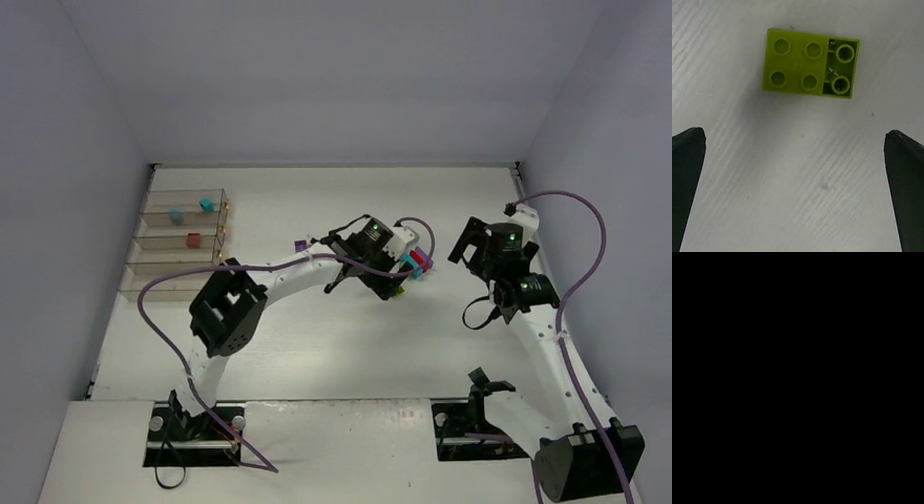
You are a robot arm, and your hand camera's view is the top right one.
Q: Edge to edge, how wide is the lime green brick at (809, 63)?
A: 1.2 inches
Q: Along its longest axis, how long is the lime green brick at (809, 63)?
A: 1.8 inches
